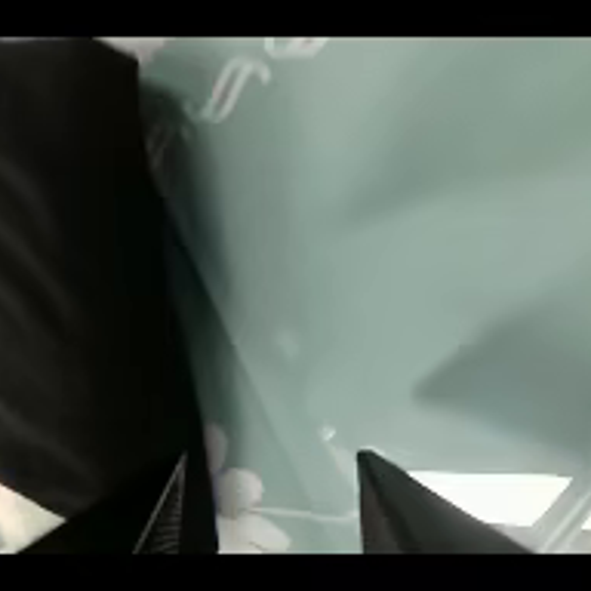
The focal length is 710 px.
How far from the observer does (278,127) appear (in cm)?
17.3

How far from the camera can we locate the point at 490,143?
0.445ft

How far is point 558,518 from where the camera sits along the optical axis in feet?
0.518

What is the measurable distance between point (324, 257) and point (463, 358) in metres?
0.043

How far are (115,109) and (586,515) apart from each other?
15.7cm

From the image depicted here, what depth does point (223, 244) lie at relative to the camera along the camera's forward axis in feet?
0.671

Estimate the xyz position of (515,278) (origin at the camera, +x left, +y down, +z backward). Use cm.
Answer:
(-4.3, -0.3, -14.2)

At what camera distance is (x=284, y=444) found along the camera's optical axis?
223 millimetres

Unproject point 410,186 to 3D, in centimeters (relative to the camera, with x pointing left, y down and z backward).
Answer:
(-2.4, -2.3, -15.1)

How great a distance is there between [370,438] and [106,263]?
0.297 feet

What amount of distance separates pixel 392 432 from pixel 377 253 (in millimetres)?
50

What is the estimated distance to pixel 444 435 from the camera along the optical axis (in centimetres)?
17.2

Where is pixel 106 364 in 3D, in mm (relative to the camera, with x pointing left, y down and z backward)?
(57, 21, -211)

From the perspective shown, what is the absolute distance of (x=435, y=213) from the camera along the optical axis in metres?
0.150

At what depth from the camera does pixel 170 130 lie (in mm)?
201

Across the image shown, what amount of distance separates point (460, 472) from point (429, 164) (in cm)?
7.6

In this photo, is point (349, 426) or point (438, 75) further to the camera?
point (349, 426)

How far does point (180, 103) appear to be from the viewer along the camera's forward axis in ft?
0.635

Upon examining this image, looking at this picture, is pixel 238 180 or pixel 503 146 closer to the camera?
pixel 503 146

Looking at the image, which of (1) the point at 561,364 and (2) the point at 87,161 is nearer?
(1) the point at 561,364

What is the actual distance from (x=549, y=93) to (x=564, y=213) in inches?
0.83
